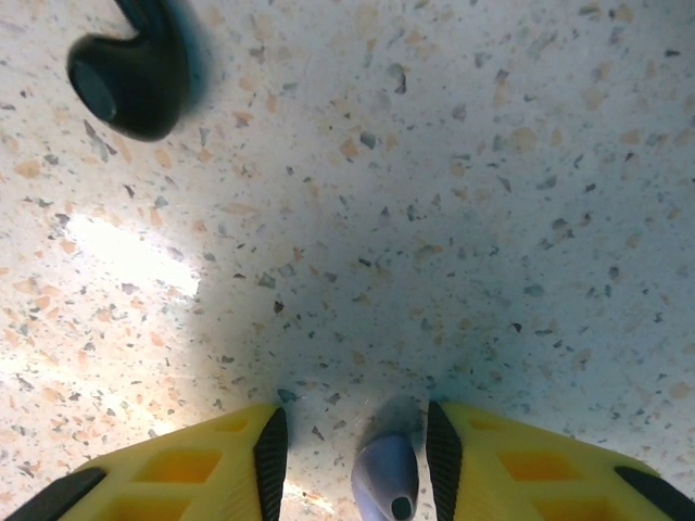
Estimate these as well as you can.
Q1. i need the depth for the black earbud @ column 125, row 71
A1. about 6.0 centimeters

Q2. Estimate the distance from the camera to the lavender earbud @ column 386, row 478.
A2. about 8.5 centimeters

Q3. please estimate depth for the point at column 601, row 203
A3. about 7.5 centimeters

